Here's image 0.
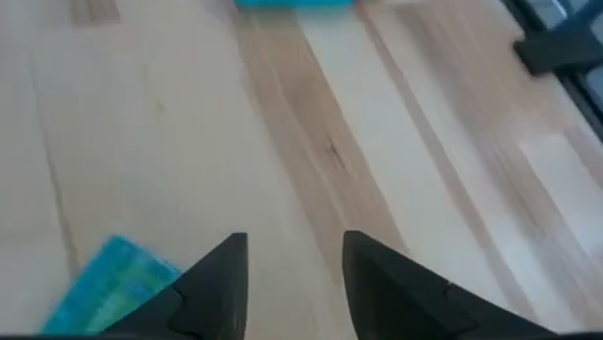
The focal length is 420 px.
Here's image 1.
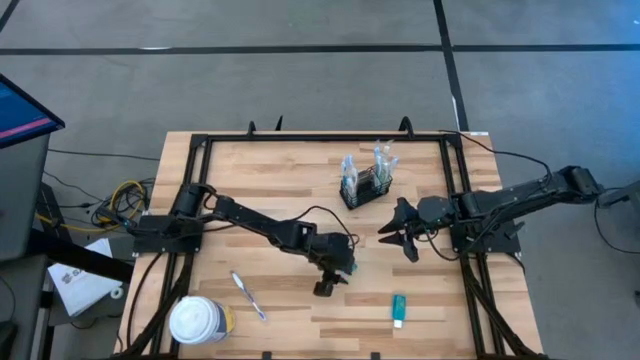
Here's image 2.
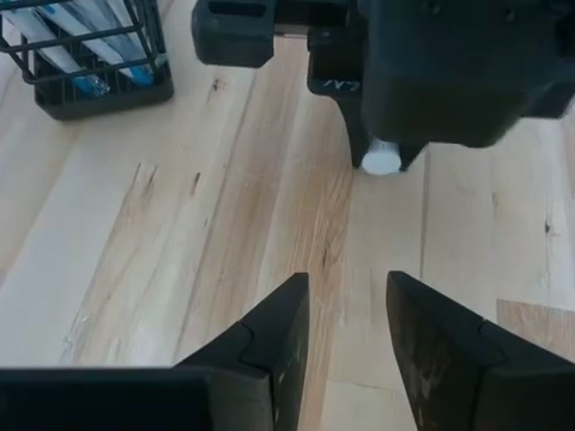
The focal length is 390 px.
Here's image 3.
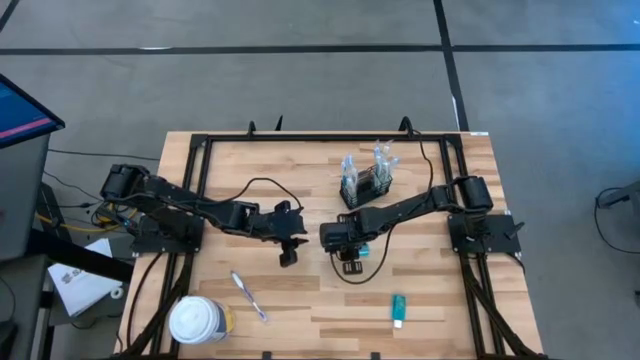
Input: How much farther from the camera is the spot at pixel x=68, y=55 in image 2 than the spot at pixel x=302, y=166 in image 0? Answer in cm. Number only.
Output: 3
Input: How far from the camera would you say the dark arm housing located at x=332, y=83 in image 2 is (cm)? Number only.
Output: 17
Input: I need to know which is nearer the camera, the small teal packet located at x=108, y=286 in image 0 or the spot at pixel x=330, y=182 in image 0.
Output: small teal packet located at x=108, y=286 in image 0
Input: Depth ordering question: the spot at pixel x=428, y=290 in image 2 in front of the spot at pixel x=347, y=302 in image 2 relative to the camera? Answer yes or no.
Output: Yes
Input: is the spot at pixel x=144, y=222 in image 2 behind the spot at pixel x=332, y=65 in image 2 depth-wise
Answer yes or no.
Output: Yes
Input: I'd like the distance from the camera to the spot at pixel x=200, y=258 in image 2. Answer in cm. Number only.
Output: 22
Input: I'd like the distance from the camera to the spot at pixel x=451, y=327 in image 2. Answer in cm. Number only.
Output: 7
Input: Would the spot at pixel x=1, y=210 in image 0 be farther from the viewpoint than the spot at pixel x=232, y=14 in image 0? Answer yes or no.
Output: No
